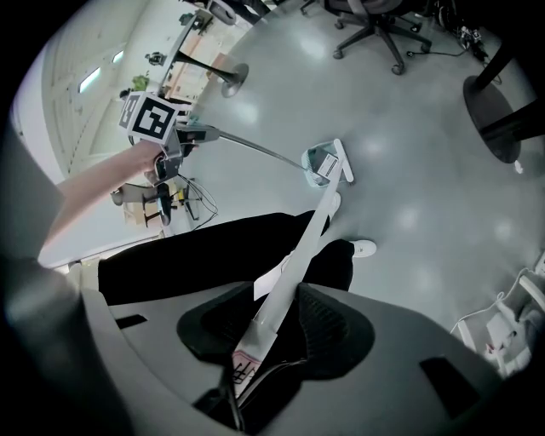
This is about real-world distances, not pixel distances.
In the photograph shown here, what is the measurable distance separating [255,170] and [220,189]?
0.623m

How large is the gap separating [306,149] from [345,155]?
0.850ft

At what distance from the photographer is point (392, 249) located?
0.594 metres

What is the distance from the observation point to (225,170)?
1.366 metres

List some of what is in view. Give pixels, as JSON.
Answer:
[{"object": "white broom handle", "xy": [300, 250]}]

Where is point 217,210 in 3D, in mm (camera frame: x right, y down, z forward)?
(-755, -106, 1621)

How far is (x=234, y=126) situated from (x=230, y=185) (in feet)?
2.085

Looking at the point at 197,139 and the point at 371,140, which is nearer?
the point at 197,139

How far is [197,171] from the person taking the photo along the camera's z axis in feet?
5.964

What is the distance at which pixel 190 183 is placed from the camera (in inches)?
81.63

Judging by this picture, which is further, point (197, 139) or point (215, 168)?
point (215, 168)

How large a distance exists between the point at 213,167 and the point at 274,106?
42.19 inches

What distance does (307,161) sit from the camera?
73.0 centimetres

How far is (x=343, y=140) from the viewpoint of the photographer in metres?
0.640

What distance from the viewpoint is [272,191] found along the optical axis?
3.375 ft

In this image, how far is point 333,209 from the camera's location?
2.447 feet

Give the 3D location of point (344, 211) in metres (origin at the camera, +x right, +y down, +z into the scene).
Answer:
(0.430, -0.044, 0.731)

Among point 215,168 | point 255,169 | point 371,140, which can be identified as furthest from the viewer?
point 215,168
